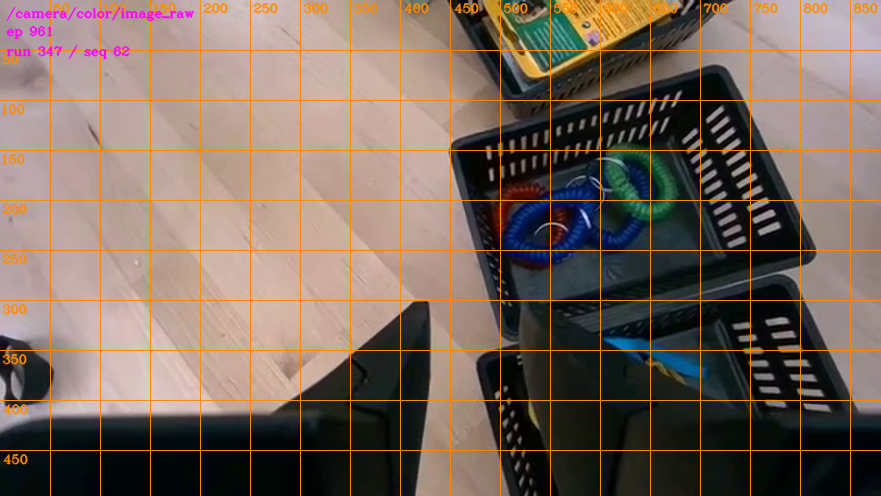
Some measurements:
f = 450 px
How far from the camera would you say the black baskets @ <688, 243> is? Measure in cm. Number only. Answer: 27.0
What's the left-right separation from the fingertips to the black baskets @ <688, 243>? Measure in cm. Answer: 14.1 right
